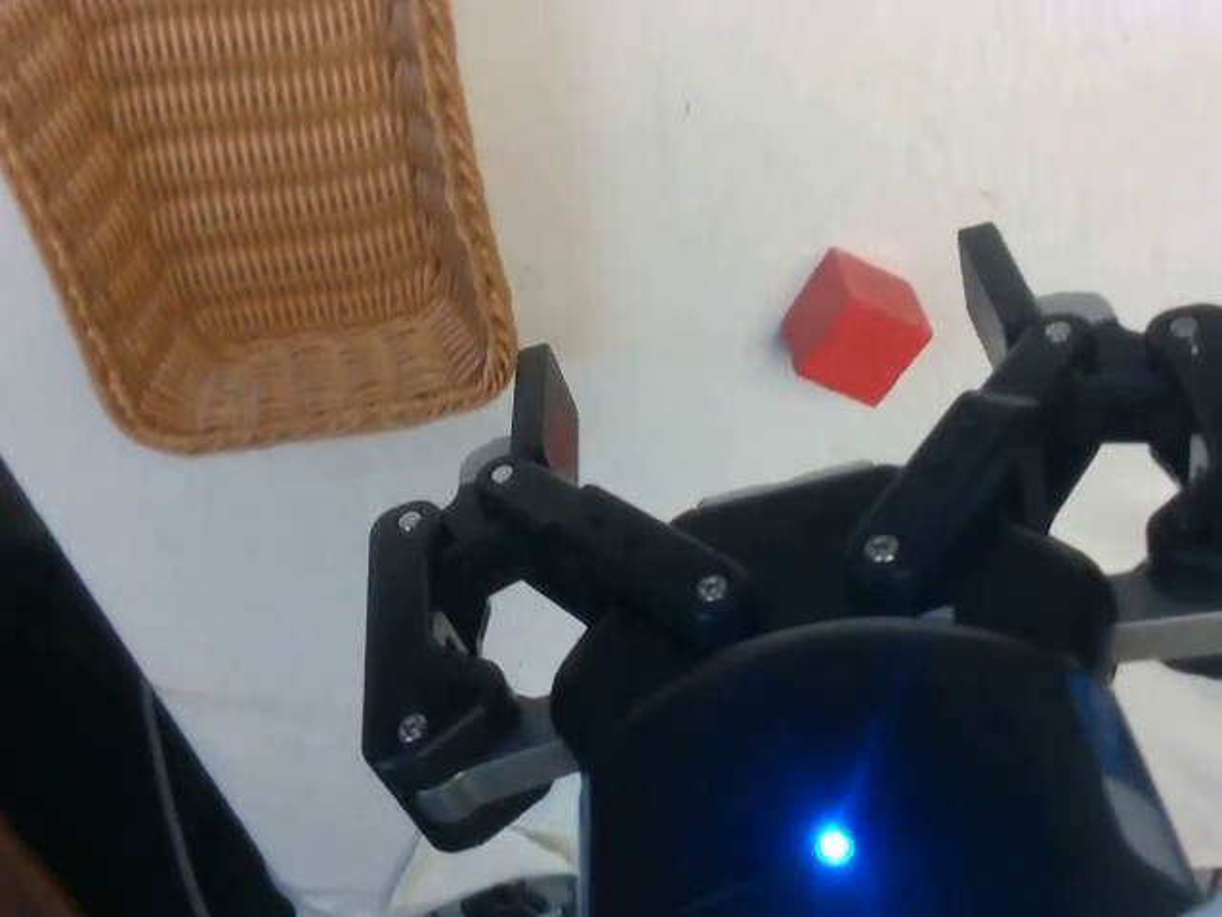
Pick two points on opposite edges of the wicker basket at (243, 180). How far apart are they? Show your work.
Real span ≈ 18.5 cm
Edges: (36, 235), (477, 176)
Apparent span = √((477 − 36)² + (235 − 176)²) = 445 px
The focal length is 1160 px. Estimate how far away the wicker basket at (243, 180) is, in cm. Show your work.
Distance from the camera = focal length × real span ÷ apparent span = 1160 × 18.5 ÷ 445 = 48.2 cm
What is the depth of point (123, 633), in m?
0.732
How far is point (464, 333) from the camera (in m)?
0.562
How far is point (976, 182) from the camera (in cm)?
56.2
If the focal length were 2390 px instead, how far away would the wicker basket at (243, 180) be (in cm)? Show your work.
Distance from the camera = focal length × real span ÷ apparent span = 2390 × 18.5 ÷ 445 = 99.4 cm
